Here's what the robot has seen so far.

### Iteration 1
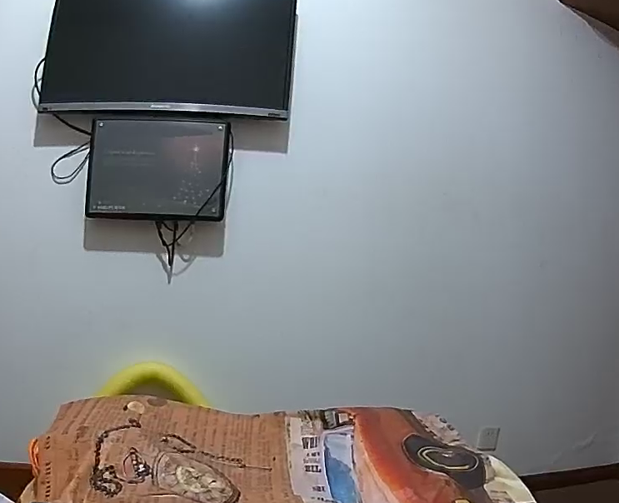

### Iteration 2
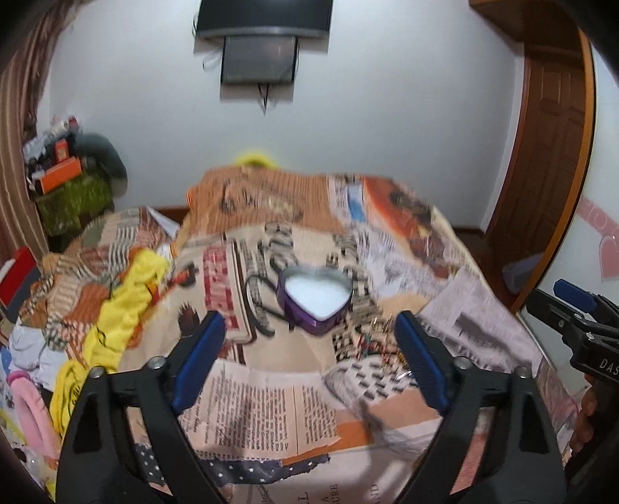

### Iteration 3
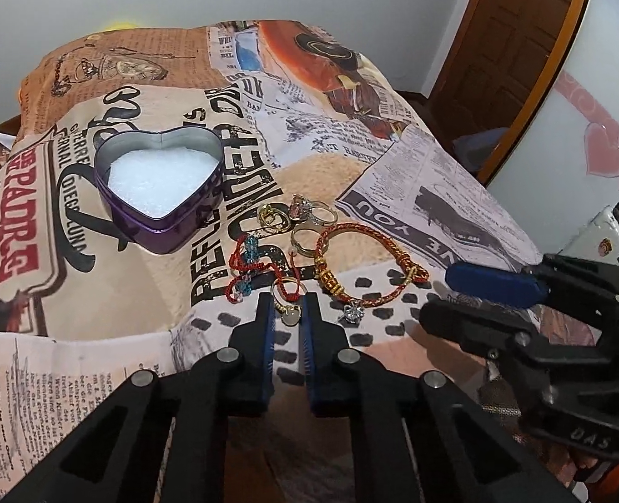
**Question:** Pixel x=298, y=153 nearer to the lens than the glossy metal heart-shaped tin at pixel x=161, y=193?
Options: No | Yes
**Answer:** No

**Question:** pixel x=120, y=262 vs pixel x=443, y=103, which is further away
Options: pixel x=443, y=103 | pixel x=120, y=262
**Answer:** pixel x=443, y=103

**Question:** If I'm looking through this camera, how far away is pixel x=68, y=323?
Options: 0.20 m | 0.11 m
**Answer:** 0.11 m

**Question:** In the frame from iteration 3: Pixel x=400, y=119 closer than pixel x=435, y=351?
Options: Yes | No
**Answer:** No

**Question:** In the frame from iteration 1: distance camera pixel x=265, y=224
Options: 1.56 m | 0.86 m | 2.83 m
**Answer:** 1.56 m

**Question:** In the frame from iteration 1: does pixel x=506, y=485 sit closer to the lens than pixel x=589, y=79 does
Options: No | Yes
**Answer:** Yes

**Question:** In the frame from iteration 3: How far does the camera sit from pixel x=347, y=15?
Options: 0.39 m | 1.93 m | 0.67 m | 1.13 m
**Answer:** 1.13 m

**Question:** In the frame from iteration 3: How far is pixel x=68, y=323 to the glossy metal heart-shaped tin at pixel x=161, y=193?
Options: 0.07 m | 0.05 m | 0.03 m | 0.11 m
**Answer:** 0.11 m

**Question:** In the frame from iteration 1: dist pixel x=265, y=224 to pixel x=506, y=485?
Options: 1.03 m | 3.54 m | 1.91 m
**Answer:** 1.03 m

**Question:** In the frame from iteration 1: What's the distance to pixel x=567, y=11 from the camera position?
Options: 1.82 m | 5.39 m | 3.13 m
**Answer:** 1.82 m

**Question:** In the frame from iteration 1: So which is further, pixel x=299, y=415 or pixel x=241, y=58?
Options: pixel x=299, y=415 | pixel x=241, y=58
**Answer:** pixel x=241, y=58

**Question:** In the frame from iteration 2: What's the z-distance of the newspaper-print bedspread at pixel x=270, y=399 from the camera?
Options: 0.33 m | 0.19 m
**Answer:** 0.19 m

